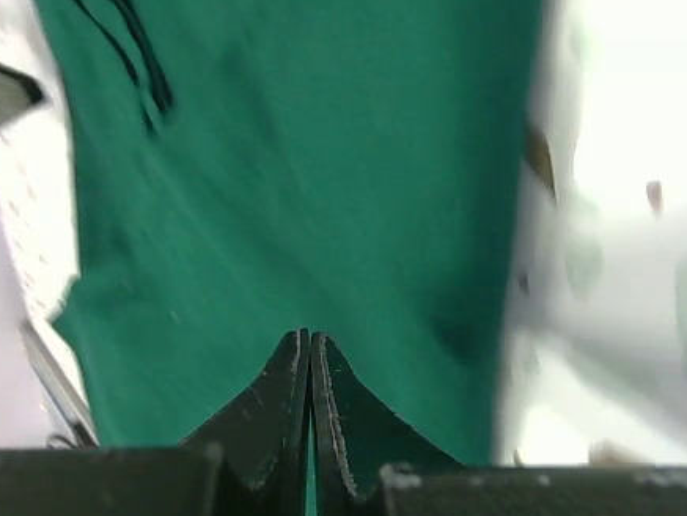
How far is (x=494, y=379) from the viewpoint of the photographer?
0.162 meters

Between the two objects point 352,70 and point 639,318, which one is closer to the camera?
point 639,318

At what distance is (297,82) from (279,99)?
0.011 meters

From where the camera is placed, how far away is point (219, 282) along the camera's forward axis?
0.246m

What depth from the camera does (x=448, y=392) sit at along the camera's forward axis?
0.560ft

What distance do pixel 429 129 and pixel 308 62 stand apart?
0.046 metres

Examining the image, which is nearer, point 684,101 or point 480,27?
point 684,101

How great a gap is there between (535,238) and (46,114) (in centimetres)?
37.1

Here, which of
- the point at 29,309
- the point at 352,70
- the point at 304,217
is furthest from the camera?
the point at 29,309

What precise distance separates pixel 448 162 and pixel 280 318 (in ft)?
0.330

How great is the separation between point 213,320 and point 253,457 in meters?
0.190

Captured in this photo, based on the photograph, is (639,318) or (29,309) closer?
(639,318)

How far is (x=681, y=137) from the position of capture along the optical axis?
0.359 ft

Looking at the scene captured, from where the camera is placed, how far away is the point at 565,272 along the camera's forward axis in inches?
5.35

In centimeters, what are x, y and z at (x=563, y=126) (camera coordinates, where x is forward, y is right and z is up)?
(12.6, 4.4, 2.6)

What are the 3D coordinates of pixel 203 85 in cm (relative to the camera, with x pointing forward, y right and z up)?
(21.7, -5.0, 6.1)

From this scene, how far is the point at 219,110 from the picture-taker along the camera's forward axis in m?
0.214

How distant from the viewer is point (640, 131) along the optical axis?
4.51 inches

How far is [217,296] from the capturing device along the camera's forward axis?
0.821ft

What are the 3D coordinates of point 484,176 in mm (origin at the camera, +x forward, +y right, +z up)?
(141, 32, 18)

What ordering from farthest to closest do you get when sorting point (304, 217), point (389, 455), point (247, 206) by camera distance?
point (247, 206), point (304, 217), point (389, 455)

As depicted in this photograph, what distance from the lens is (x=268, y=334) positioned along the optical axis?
0.759 ft

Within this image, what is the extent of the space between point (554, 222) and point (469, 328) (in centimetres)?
3.8
